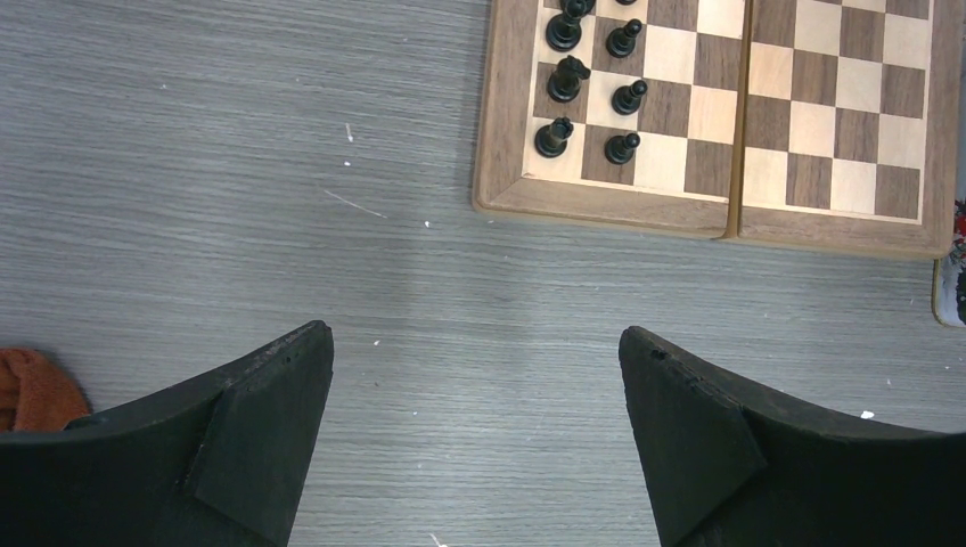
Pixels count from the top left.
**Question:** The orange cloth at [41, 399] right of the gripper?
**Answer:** no

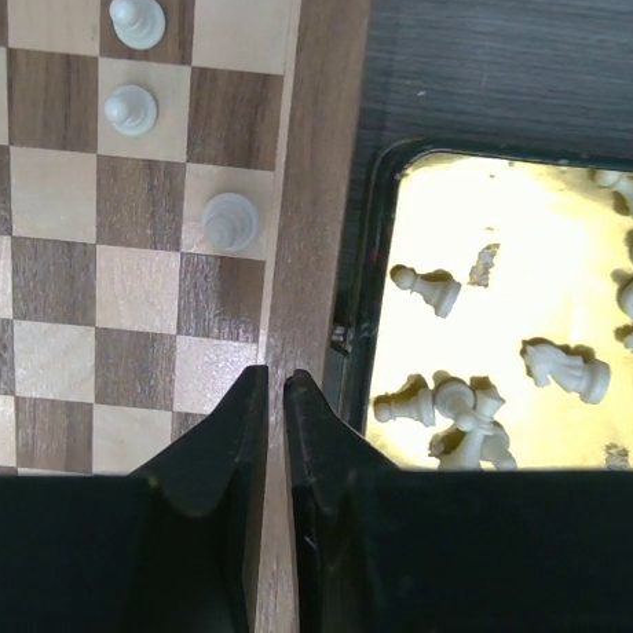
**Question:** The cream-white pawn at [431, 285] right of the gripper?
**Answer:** yes

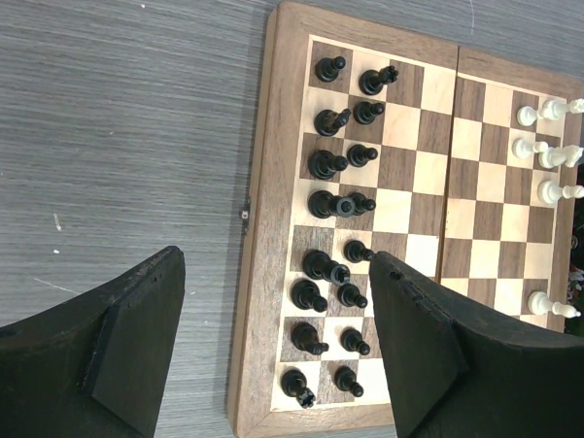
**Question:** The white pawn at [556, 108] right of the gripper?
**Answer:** yes

